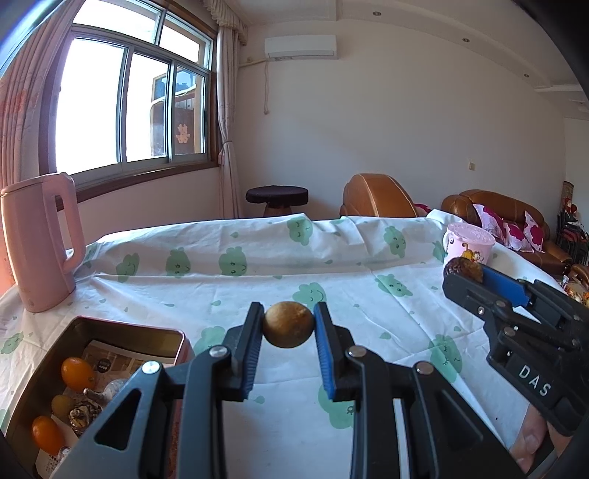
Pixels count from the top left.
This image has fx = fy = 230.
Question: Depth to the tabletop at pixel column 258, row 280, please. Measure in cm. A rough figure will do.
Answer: Measured from the camera, the tabletop at pixel column 258, row 280 is 32 cm away.

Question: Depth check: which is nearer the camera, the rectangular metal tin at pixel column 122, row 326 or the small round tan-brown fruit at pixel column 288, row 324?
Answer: The nearer to the camera, of the rectangular metal tin at pixel column 122, row 326 and the small round tan-brown fruit at pixel column 288, row 324, is the small round tan-brown fruit.

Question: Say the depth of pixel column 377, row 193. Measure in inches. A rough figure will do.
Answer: The distance from the camera to pixel column 377, row 193 is 49 in.

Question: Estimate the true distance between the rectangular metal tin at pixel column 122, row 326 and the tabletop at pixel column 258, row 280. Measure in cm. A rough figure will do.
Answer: The actual distance between the rectangular metal tin at pixel column 122, row 326 and the tabletop at pixel column 258, row 280 is close to 20 cm.

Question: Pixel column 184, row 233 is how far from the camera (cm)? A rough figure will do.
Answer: The camera is separated from pixel column 184, row 233 by 35 cm.

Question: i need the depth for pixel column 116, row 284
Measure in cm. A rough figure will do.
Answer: The estimated depth of pixel column 116, row 284 from the camera is 28 cm.

